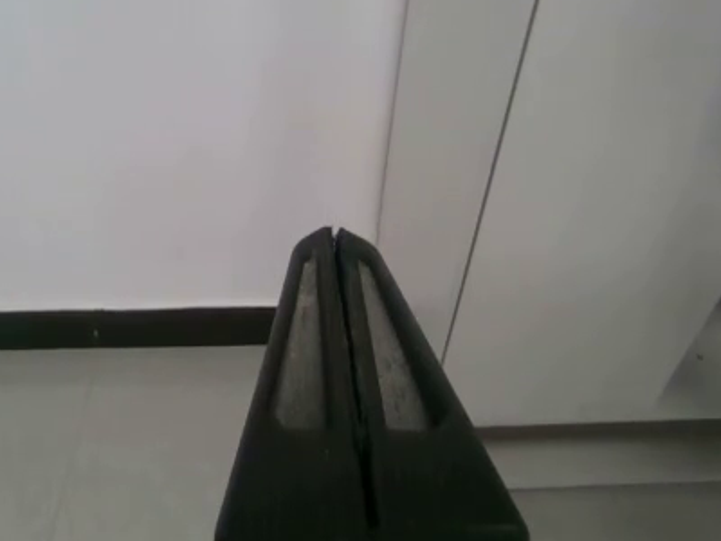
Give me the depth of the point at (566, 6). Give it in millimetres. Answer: 339
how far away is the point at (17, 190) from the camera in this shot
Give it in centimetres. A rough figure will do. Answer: 58
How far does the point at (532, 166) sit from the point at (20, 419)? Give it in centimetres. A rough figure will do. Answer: 60
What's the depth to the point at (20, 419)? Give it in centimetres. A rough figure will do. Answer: 63
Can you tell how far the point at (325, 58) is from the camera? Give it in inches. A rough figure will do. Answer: 22
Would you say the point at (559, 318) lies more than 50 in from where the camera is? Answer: no
